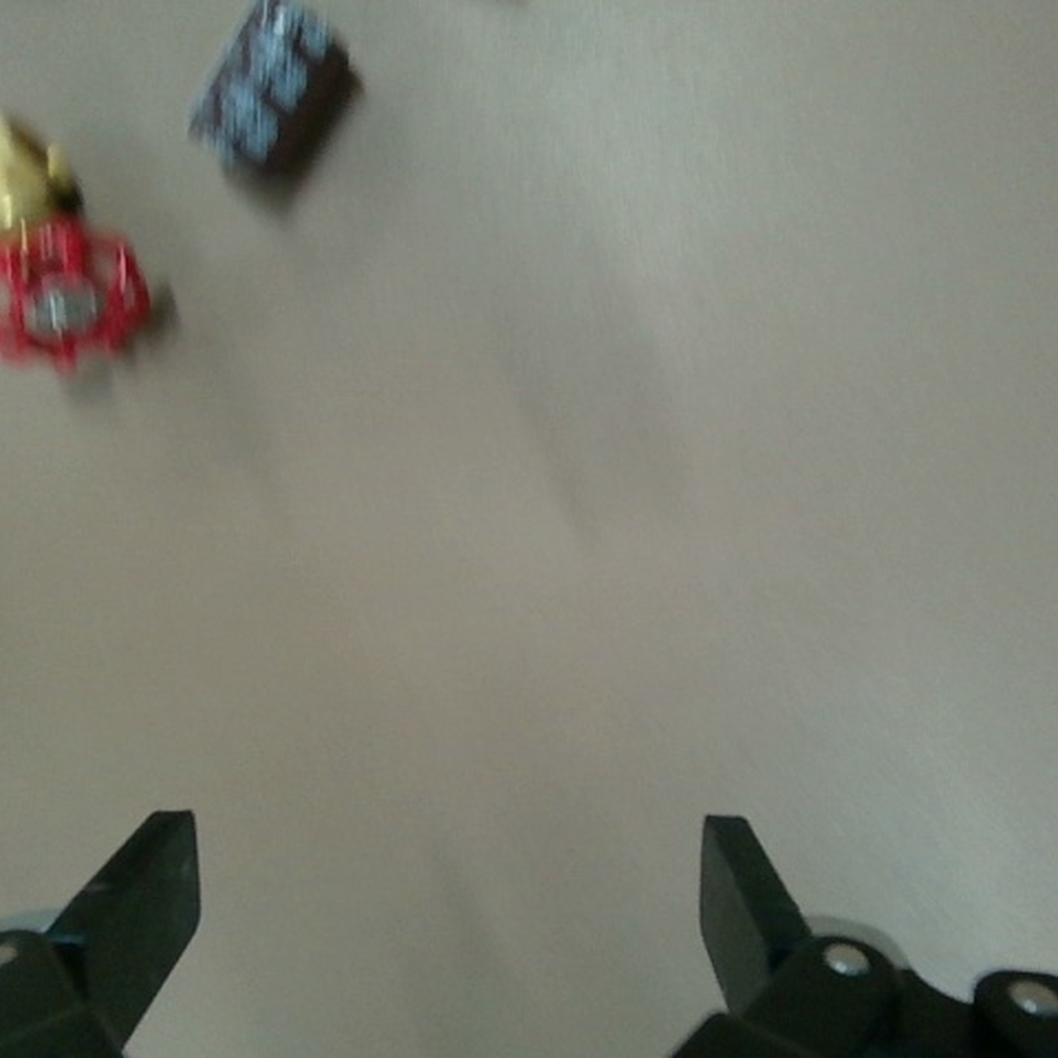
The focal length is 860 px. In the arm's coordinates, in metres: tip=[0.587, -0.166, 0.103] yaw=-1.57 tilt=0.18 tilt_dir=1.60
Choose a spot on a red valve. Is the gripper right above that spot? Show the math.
Red valve: at (56, 300)
Going straight down, the gripper lands at: (532, 699)
Gap right in the image ~ -0.133 m
Gap up in the image ~ 0.127 m
Image right, in the arm's axes = (cos(yaw), sin(yaw)) = (cos(-1.57), sin(-1.57)) = (0.001, -1.000)
Image up, in the arm's axes = (-sin(yaw), cos(yaw)) = (1.000, 0.001)
Move = gap right * image right + gap up * image up = -0.133 * (0.001, -1.000) + 0.127 * (1.000, 0.001) = (0.127, 0.133) m
Target = tip + move = (0.587, -0.166) + (0.127, 0.133) = (0.714, -0.033) m
Length of the move = sqrt(0.127**2 + 0.133**2) = 0.184 m
Lined up (within 0.02 m)? 0.184 >= 0.02, so no
